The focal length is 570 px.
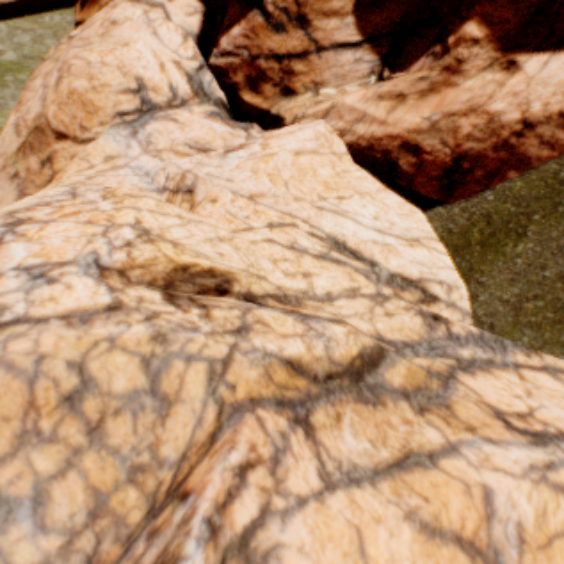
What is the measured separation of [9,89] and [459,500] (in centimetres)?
1510

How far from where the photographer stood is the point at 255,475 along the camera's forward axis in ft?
14.6

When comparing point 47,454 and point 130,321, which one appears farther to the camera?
point 130,321

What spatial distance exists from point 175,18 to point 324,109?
572cm

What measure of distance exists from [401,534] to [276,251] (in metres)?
4.00

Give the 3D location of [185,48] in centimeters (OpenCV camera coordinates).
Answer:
(-226, -551, 1269)

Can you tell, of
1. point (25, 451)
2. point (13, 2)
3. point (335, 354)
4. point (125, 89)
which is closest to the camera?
point (25, 451)

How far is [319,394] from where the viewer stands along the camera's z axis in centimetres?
520

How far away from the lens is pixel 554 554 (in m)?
5.00

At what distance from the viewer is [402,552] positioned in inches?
177

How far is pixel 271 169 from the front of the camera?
9.50m

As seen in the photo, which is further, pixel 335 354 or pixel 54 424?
pixel 335 354

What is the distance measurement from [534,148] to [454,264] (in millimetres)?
2153

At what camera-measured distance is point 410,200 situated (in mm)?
9870

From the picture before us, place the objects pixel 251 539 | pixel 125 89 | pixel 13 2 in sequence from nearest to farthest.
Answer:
pixel 251 539, pixel 125 89, pixel 13 2

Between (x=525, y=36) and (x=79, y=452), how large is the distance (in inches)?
346

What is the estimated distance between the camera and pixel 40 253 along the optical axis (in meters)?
5.75

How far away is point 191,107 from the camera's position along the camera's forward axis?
1185cm

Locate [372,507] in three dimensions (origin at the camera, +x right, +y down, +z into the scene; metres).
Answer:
(0.68, 1.62, 4.58)

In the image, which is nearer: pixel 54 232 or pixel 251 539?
pixel 251 539

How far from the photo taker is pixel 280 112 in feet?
38.6

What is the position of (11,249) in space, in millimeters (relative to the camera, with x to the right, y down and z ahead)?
(-2712, -362, 5796)

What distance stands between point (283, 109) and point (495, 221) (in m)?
5.27
